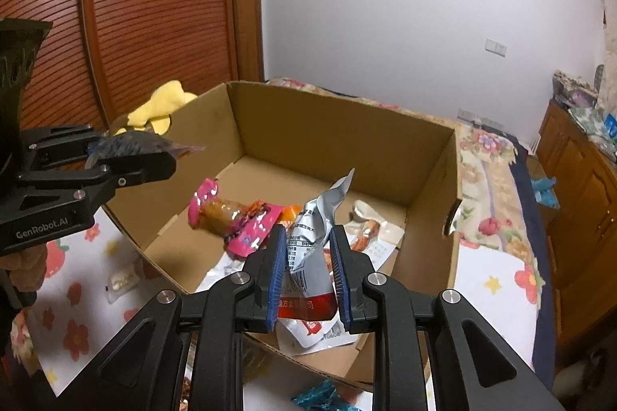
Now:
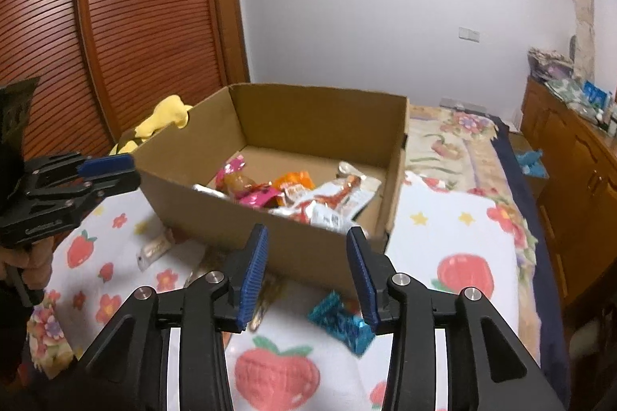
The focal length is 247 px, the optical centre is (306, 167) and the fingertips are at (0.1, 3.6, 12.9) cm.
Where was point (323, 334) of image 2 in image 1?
out of view
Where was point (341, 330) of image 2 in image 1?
out of view
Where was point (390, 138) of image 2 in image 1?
[422, 174]
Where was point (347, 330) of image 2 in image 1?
out of view
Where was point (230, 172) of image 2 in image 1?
[216, 194]
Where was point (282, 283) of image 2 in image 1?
[265, 361]
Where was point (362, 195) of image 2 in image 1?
[379, 248]
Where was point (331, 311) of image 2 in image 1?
[321, 398]
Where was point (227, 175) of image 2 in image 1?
[213, 197]
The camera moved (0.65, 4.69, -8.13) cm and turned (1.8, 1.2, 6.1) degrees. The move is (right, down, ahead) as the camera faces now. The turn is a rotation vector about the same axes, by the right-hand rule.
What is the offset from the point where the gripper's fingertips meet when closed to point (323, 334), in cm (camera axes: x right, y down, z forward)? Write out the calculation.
Match in image 1: out of view, so can't triangulate
Depth ≈ 19.4 cm
Right of the camera ≈ 1.6 cm
Down from the camera ≈ 15.7 cm
Offset = (right, down, depth) - fingertips = (1.6, 15.7, 19.4) - (0.1, 3.6, 12.9) = (1.5, 12.1, 6.5) cm
Between the fingers? no
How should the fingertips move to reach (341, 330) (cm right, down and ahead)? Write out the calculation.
Match in image 1: out of view, so can't triangulate
Depth ≈ 18.7 cm
Right of the camera ≈ 3.2 cm
Down from the camera ≈ 14.7 cm
Offset = (right, down, depth) - fingertips = (3.2, 14.7, 18.7) - (0.1, 3.6, 12.9) = (3.1, 11.1, 5.8) cm
Between the fingers? no
